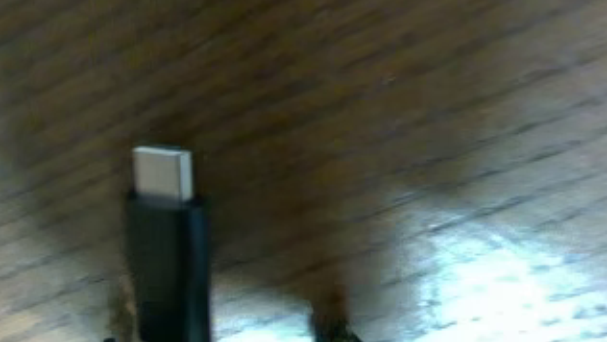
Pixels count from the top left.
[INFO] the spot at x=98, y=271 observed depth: 9.4 cm
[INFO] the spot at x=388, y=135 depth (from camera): 8.5 cm
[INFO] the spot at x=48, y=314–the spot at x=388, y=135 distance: 6.1 cm
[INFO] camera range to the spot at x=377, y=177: 8.8 cm
